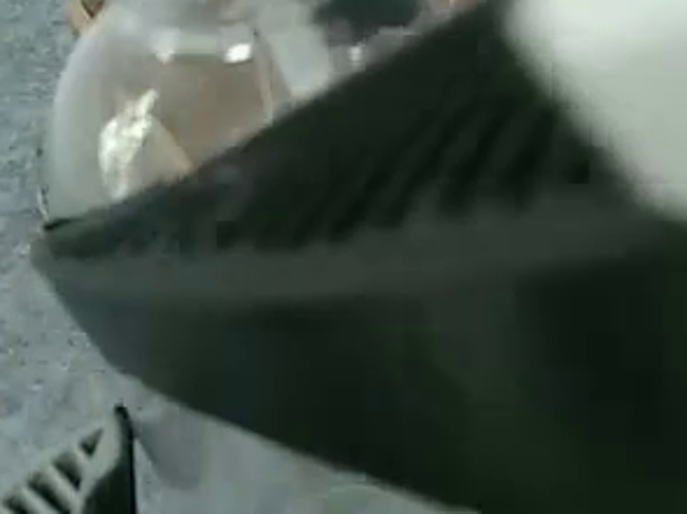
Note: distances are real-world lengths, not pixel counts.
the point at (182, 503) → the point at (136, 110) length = 0.050 m
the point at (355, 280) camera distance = 0.066 m
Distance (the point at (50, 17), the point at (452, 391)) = 0.292 m
